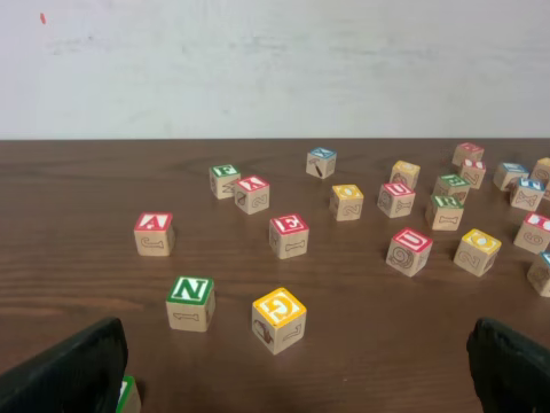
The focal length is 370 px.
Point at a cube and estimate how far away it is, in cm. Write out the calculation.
Pixel: (277, 310)
Endpoints: (255, 334), (302, 304)
Span in the image = √((302 − 255)² + (334 − 304)²) = 56 px
Actual span ≈ 4.4 cm
Distance = focal length × actual span / span in the image = 370 × 4.4 / 56 = 29.1 cm
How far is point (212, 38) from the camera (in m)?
0.53
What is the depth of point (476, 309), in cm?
32.4
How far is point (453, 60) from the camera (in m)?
0.60
